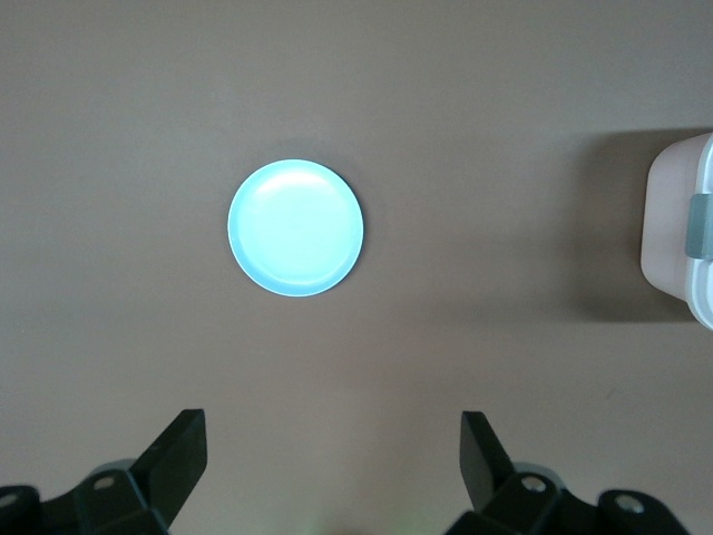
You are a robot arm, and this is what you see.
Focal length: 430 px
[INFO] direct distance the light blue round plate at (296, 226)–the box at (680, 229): 457 millimeters.
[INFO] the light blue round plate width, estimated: 185 millimeters.
